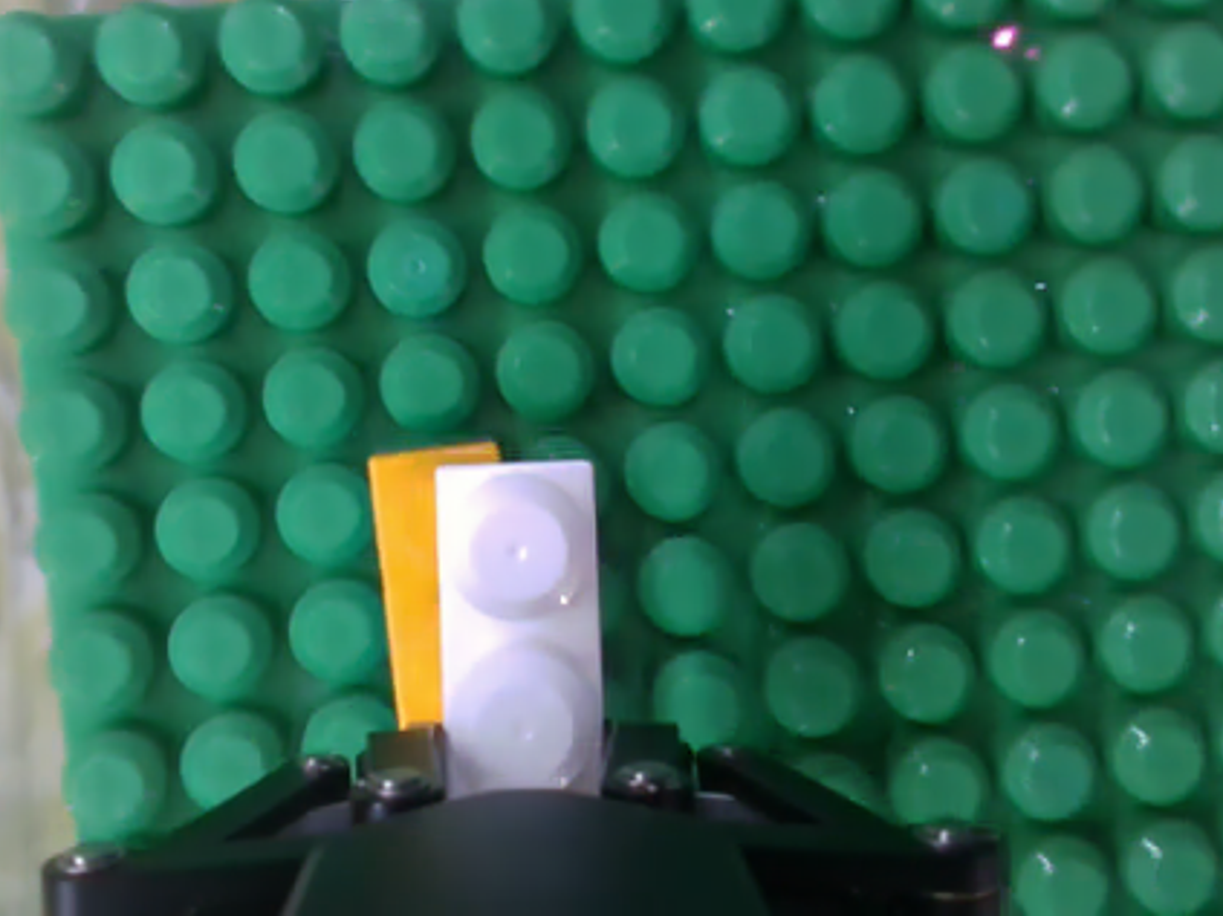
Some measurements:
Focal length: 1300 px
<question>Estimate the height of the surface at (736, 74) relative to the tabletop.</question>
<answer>Around 6.2 cm.</answer>
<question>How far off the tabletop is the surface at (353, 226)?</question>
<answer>Around 5.3 cm.</answer>
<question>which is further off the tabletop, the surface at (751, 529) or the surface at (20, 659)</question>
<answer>The surface at (751, 529).</answer>
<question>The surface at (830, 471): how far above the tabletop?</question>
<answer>Around 6.1 cm.</answer>
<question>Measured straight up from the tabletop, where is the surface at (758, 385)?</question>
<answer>Around 6.1 cm.</answer>
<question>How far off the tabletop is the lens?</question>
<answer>Around 41.2 cm.</answer>
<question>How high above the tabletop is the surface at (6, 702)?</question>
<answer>Around 0.0 cm.</answer>
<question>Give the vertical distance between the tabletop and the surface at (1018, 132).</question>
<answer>Around 5.4 cm.</answer>
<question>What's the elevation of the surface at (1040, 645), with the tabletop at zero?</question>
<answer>Around 6.3 cm.</answer>
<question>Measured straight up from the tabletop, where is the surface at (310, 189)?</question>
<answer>Around 6.0 cm.</answer>
